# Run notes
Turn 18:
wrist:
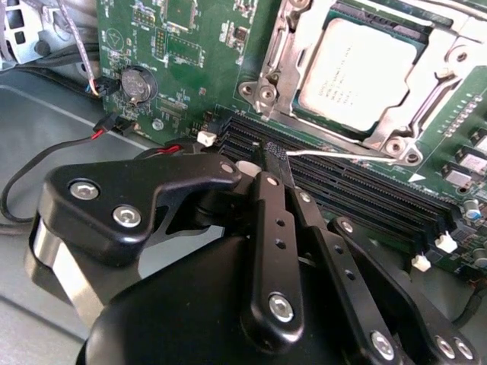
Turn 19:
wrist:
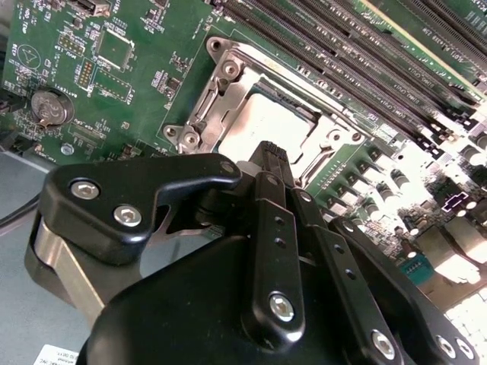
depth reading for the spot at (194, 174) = 10 cm
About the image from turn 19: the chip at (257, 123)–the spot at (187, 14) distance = 6 cm
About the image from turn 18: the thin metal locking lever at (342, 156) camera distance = 17 cm
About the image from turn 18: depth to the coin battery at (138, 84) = 18 cm
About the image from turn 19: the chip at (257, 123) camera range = 17 cm
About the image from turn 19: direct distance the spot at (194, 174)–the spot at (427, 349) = 8 cm
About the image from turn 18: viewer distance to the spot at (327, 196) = 19 cm
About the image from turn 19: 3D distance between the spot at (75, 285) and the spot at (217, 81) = 12 cm
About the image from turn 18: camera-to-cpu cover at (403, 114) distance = 14 cm
